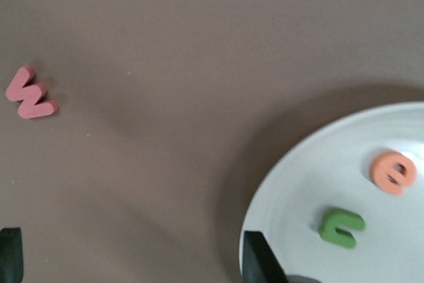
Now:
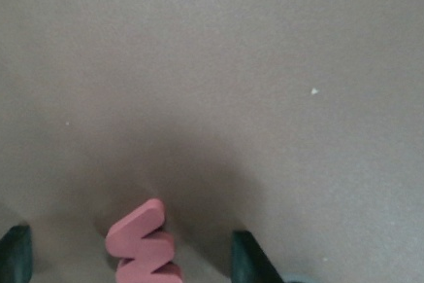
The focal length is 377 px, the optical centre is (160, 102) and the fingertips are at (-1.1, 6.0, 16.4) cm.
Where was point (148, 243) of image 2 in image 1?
[27, 89]
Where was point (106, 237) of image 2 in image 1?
[6, 92]
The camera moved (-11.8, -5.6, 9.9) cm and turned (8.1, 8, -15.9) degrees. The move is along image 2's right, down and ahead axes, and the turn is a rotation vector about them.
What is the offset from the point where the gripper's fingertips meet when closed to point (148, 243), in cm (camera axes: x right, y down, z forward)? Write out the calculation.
Match in image 1: (27, 89)
Lens distortion: small
Corrected for the turn = (27, 89) rotated by (-8.1, -8, 15.9) degrees = (-33, 97)
Parallax in x = -33 - 148 = -181 px
Pixels from centre = -33 - 160 = -193 px
Depth = (focal length * move right - pixels from centre * move ahead) / parallax = (377 * (-11.8) - (-193) * 9.9) / (-181) = (-4448.6 - (-1910.7)) / (-181) = -2537.9 / (-181) = 14.0 cm
Right of the camera = (x - centre x) * depth / focal length = (148 - 160) * 14.0 / 377 = -0.4 cm
Down from the camera = (y - centre y) * depth / focal length = (243 - 102) * 14.0 / 377 = 5.2 cm
From the fingertips = (right, down, depth) - fingertips = (-0.4, 5.2, 14.0) - (-1.1, 6.0, 16.4) = (0.7, -0.8, -2.4) cm
Is that point where the fingertips would close? yes
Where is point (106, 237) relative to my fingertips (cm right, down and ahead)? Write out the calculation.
Match in image 1: (6, 92)
Lens distortion: small
Corrected for the turn = (6, 92) rotated by (-8.1, -8, 15.9) degrees = (-57, 94)
Parallax in x = -57 - 106 = -163 px
Pixels from centre = -57 - 160 = -217 px
Depth = (focal length * move right - pixels from centre * move ahead) / parallax = (377 * (-11.8) - (-217) * 9.9) / (-163) = (-4448.6 - (-2148.3)) / (-163) = -2300.3 / (-163) = 14.1 cm
Right of the camera = (x - centre x) * depth / focal length = (106 - 160) * 14.1 / 377 = -2.0 cm
Down from the camera = (y - centre y) * depth / focal length = (237 - 102) * 14.1 / 377 = 5.0 cm
From the fingertips = (right, down, depth) - fingertips = (-2.0, 5.0, 14.1) - (-1.1, 6.0, 16.4) = (-0.9, -1.0, -2.3) cm
Is that point where the fingertips would close? maybe
